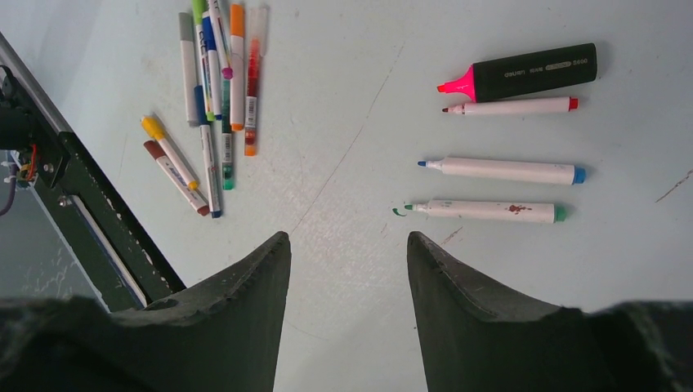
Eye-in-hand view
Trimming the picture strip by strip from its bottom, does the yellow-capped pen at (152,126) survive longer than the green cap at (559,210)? yes
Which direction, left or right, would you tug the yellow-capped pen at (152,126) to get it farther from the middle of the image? left
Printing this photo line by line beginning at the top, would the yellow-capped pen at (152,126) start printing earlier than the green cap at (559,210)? yes
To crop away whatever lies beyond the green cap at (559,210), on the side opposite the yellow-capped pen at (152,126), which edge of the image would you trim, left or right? right
